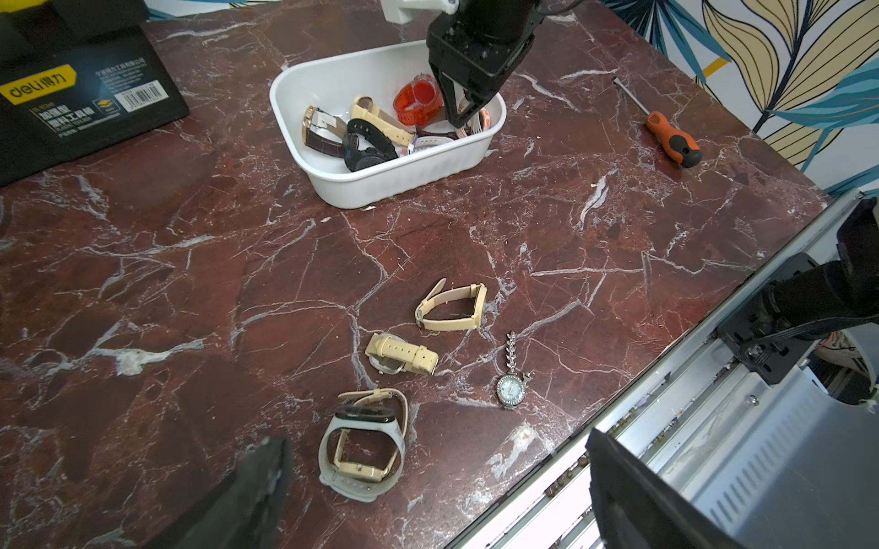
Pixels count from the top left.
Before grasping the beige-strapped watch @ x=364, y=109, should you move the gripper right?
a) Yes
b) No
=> b
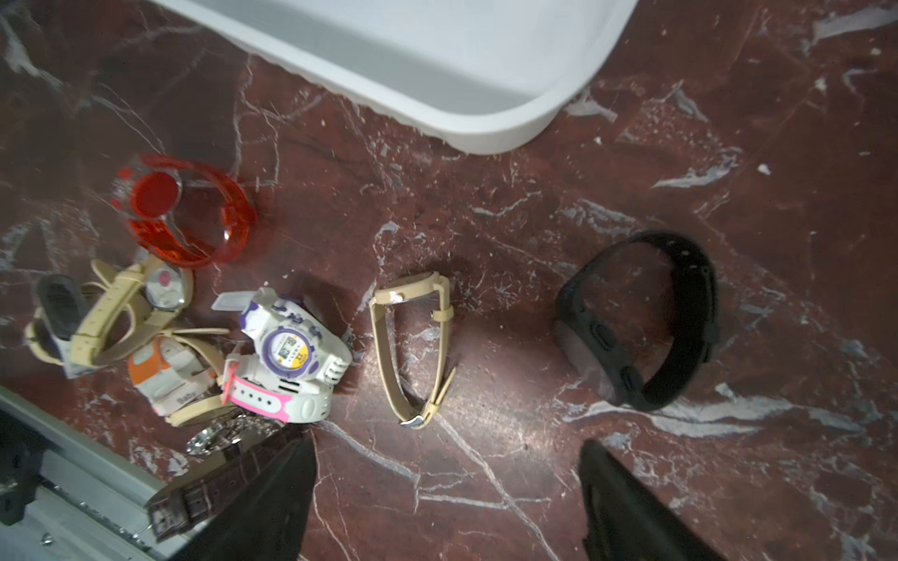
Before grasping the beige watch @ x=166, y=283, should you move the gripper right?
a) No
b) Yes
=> a
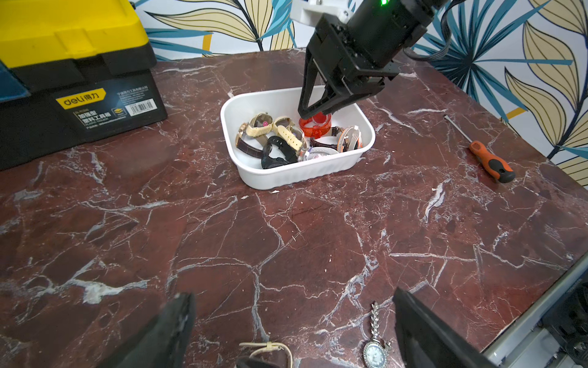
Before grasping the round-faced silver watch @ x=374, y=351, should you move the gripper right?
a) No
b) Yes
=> b
